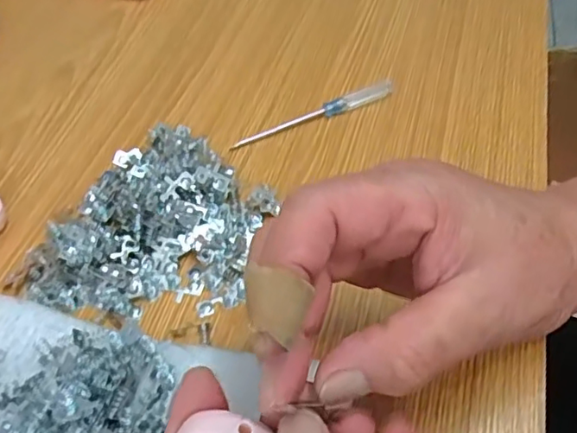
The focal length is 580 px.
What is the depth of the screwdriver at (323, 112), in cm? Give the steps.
Edges: (231, 146), (392, 85)
Real size across the line of sight ≈ 11.6 cm
Size in the image = √((392 - 231)² + (146 - 85)²) = 172 px
Depth = focal length · real size / size in the image = 580 · 11.6 / 172 = 39.1 cm
